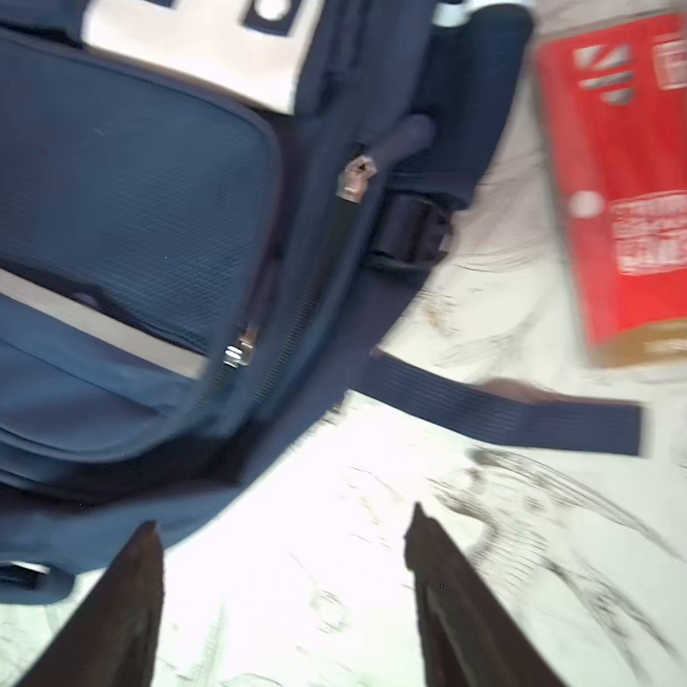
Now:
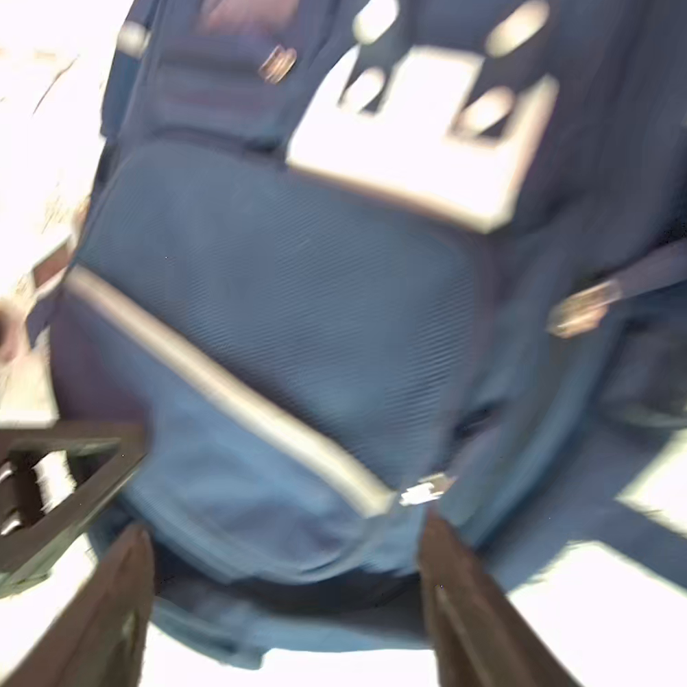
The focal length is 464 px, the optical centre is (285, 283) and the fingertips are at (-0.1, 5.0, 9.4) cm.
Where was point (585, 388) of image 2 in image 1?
[361, 245]
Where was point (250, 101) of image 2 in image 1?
out of view
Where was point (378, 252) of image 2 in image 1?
[179, 138]
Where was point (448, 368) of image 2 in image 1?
[248, 242]
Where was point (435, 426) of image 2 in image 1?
[238, 295]
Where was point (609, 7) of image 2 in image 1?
out of view
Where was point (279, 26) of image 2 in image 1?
out of view
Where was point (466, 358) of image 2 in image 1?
[265, 230]
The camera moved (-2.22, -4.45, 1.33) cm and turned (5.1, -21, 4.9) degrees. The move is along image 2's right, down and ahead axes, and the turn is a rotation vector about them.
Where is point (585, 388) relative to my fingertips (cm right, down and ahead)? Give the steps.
In image 1: (361, 245)
Lens distortion: small, but non-square pixels can throw off triangulation
Depth by eye ~ 16.6 cm
Right of the camera ~ 10.8 cm
Down from the camera ~ 3.5 cm
From the fingertips = (right, down, depth) - fingertips = (10.8, 3.5, 16.6) - (-0.1, 5.0, 9.4) = (10.9, -1.5, 7.2) cm
Is that point where the fingertips would close? no
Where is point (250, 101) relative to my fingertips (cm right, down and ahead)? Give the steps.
In image 1: out of view, so can't triangulate
Depth by eye ~ 25.4 cm
Right of the camera ~ -1.9 cm
Down from the camera ~ -9.3 cm
From the fingertips = (right, down, depth) - fingertips = (-1.9, -9.3, 25.4) - (-0.1, 5.0, 9.4) = (-1.8, -14.3, 16.0) cm
Is that point where the fingertips would close? no
